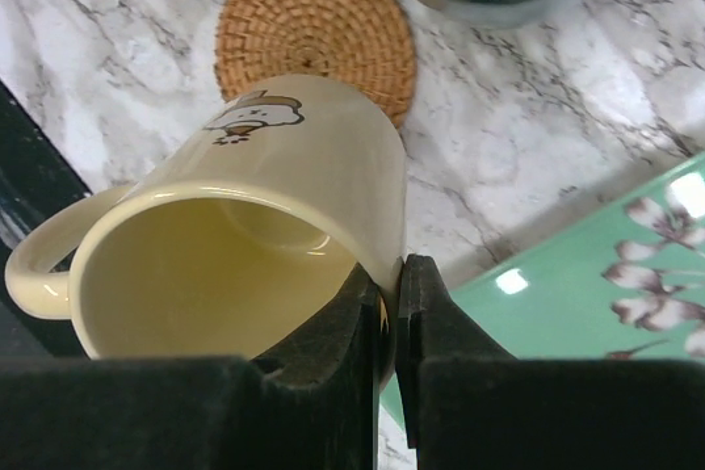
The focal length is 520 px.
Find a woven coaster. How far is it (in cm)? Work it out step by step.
Pixel: (307, 12)
Opposite edges: (221, 17), (412, 46)
Apparent size = sqrt((412 - 221)**2 + (46 - 17)**2) = 193 px
Real size ~ 10.0 cm
Depth = focal length * real size / apparent size = 520 * 10.0 / 193 = 26.9 cm
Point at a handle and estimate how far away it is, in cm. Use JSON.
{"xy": [37, 289], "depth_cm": 14.5}
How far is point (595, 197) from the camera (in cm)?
26.3
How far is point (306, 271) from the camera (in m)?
0.199
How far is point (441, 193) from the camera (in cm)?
27.8
